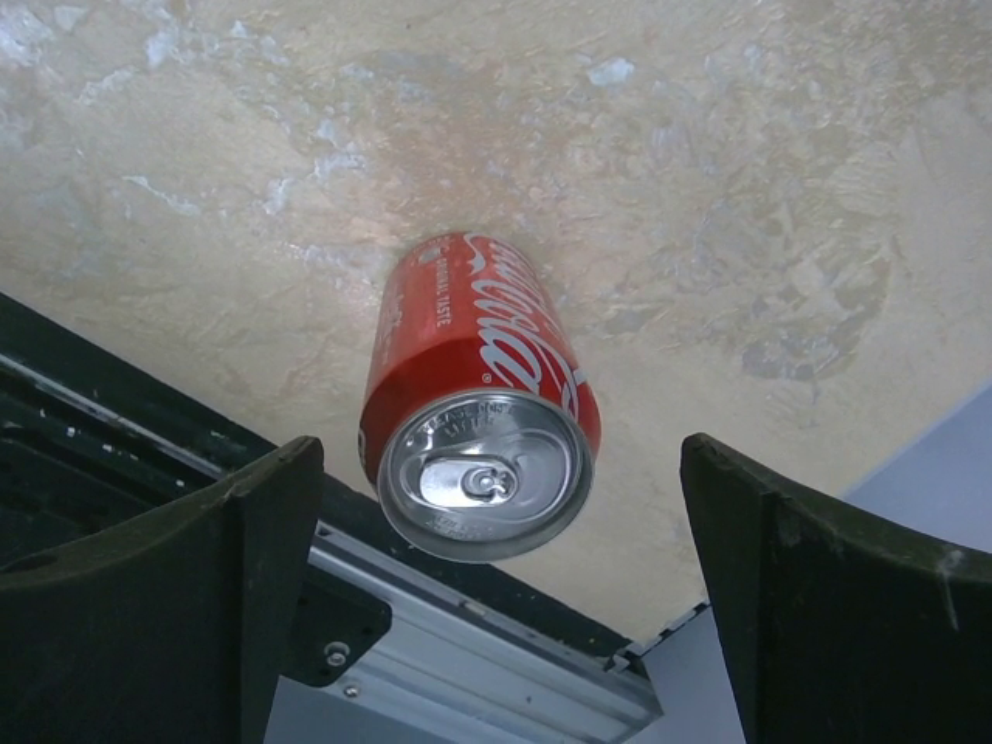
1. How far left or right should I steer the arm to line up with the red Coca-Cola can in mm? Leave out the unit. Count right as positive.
-5
